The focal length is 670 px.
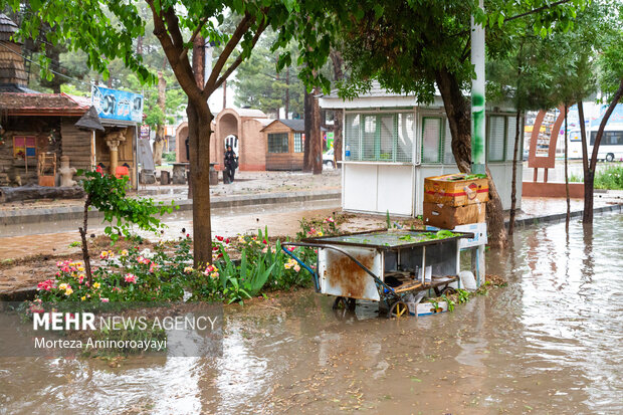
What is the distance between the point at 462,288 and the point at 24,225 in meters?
12.0

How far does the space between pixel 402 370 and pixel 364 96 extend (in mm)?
11596

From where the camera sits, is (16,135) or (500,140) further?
(16,135)

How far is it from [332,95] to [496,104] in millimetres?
4268

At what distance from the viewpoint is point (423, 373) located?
575 centimetres

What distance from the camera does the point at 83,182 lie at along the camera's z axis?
285 inches

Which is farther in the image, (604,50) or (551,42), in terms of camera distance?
(604,50)

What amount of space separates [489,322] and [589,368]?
1.66 m

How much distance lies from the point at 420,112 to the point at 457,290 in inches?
329

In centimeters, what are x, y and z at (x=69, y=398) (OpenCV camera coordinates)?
(-187, 148, 519)

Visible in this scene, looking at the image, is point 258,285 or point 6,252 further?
point 6,252

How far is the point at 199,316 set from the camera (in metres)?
7.40

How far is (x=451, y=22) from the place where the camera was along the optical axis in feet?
36.7

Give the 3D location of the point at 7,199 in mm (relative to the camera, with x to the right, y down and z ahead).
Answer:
(-9447, -250, 20797)

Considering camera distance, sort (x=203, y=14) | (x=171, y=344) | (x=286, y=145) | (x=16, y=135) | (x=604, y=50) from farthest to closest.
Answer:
(x=286, y=145), (x=16, y=135), (x=604, y=50), (x=203, y=14), (x=171, y=344)

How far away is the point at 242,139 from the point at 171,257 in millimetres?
36198

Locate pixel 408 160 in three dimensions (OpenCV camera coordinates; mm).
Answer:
(2389, -1163, 16484)

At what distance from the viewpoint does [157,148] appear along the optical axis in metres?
47.0

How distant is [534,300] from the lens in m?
8.54

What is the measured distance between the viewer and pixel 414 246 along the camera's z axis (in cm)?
753

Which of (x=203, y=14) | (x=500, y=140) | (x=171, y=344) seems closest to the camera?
(x=171, y=344)

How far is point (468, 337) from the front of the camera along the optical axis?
6.91m

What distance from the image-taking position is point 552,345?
6.61 meters
